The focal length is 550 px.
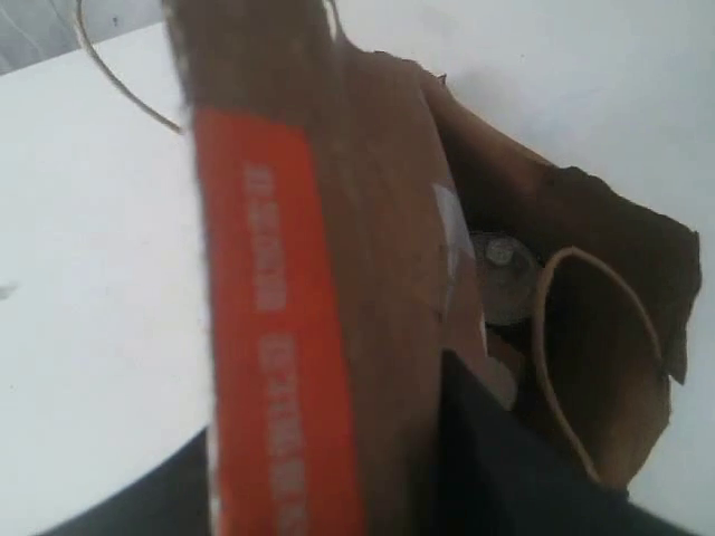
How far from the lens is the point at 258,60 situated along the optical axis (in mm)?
78

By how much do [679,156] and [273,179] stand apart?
0.633m

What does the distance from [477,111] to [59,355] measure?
18.31 inches

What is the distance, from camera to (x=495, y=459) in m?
0.076

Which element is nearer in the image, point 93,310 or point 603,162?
point 93,310

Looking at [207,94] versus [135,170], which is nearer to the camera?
[207,94]

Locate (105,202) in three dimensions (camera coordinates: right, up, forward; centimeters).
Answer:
(-23.6, 3.8, 52.3)

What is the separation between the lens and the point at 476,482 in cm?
7.2

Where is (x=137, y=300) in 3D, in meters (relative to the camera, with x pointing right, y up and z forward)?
(-0.194, -0.051, 0.492)

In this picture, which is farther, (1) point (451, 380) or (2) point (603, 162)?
(2) point (603, 162)

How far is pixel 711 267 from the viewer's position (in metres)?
0.547

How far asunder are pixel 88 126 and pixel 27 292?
0.172m

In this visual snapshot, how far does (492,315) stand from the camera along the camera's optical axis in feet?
1.235

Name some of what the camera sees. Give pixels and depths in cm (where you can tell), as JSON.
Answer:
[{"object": "silver lid", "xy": [496, 256], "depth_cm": 38.7}, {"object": "bag", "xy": [603, 335]}]

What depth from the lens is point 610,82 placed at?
616 millimetres

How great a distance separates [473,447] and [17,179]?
1.858 feet

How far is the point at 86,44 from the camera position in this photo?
574 millimetres

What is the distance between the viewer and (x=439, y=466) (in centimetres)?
9.2
